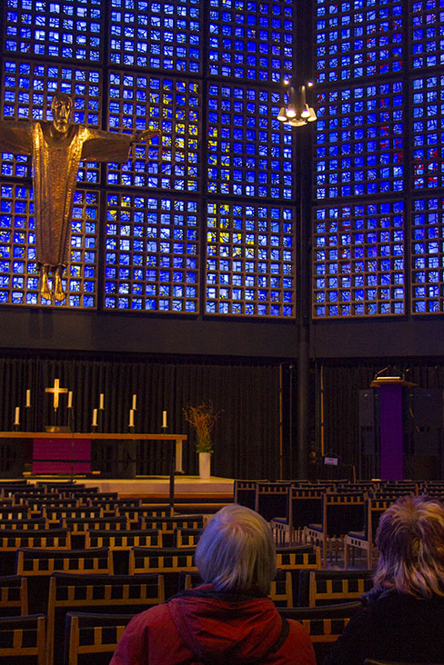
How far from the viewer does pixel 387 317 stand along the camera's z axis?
22.7 m

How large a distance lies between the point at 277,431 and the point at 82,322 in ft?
19.4

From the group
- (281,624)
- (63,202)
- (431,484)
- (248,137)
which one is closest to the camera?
(281,624)

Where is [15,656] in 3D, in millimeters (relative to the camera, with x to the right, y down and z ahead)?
(-720, 1132, 3209)

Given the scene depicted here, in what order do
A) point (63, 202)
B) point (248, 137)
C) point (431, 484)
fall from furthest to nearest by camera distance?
1. point (248, 137)
2. point (63, 202)
3. point (431, 484)

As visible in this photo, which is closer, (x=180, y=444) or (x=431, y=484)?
(x=431, y=484)

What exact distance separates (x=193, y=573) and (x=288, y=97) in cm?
1664

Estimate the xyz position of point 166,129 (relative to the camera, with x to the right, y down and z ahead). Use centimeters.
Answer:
(-139, -515, 2293)

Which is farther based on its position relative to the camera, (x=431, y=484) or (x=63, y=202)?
(x=63, y=202)

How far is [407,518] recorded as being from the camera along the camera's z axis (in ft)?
10.8

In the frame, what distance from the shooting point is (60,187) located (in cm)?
1997

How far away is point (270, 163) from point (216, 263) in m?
3.10

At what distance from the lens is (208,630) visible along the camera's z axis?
262cm

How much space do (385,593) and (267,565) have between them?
2.20ft

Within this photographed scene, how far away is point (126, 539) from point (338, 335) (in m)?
17.1

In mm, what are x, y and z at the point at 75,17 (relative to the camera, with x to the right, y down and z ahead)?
(-3632, -7841, 22392)

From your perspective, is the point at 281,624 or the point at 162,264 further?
the point at 162,264

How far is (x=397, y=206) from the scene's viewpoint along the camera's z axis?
23005 millimetres

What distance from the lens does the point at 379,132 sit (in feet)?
76.6

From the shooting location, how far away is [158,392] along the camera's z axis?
23132 mm

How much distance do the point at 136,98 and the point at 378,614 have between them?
68.5 ft

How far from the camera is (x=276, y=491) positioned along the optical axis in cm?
1270

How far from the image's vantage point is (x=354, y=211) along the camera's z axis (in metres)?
23.4
